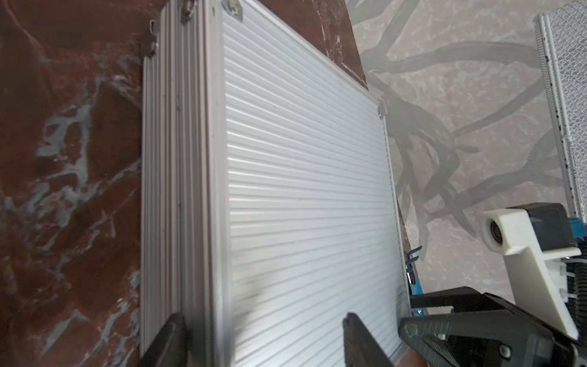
Seen from the camera, point [342, 270] lies at a depth of 16.0 cm.
Between point [64, 275] and point [316, 31], the lens is nearest to point [64, 275].
The depth of point [234, 326] is 9.5 cm.
The distance between the camera and point [136, 343] comes out to 12.2 cm.
